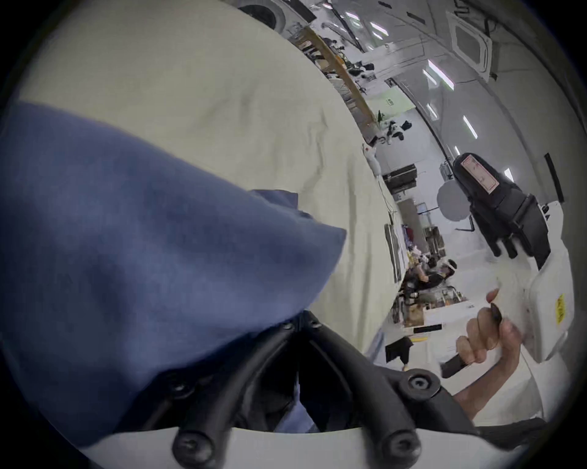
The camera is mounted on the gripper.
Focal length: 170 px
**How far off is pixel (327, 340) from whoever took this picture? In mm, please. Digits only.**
82

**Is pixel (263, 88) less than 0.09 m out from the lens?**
no

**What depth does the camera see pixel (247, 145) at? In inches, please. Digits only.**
4.8

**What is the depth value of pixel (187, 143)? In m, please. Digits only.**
0.083

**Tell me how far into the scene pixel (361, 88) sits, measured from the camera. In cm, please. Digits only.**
302.9

